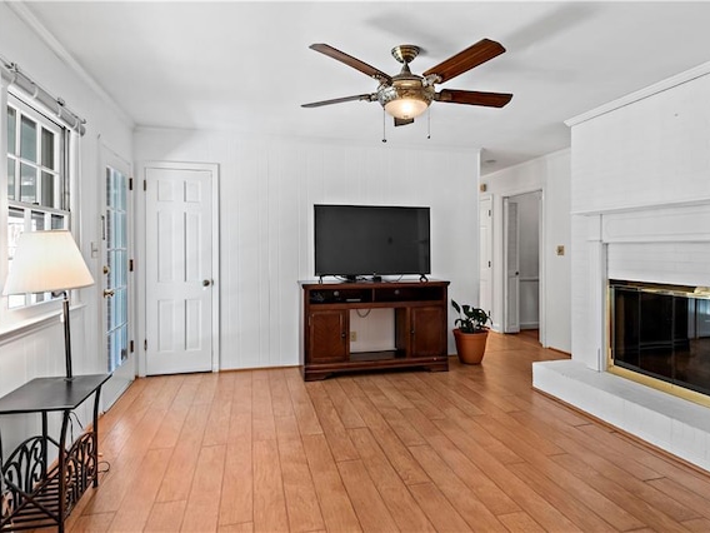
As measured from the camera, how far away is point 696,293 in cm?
307

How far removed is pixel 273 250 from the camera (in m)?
4.56

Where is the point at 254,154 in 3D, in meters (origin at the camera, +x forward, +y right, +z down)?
(4.51, -1.05, -1.16)

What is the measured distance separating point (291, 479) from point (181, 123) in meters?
3.32

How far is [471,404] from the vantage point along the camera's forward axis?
139 inches

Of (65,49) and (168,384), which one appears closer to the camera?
(65,49)

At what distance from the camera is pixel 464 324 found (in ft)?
16.2

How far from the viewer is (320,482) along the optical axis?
2.34m

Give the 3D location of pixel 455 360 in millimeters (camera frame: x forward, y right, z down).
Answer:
(4934, 1127, 1060)

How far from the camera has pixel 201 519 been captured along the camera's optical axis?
2.00 meters

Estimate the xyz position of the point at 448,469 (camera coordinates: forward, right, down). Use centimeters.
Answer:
(248, 52, 115)

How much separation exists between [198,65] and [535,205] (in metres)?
5.63

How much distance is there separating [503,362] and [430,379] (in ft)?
3.73

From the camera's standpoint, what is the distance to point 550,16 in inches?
90.1

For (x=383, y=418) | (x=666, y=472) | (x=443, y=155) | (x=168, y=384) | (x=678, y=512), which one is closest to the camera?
(x=678, y=512)

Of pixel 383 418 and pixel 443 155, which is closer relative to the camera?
pixel 383 418

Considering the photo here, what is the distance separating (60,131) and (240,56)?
1.22 meters

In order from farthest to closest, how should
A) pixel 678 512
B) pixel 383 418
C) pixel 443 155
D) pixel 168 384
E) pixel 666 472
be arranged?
1. pixel 443 155
2. pixel 168 384
3. pixel 383 418
4. pixel 666 472
5. pixel 678 512

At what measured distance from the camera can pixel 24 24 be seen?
86.2 inches

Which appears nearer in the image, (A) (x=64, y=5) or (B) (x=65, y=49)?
(A) (x=64, y=5)

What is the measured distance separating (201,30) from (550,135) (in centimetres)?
360

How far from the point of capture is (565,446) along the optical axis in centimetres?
279

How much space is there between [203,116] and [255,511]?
324 cm
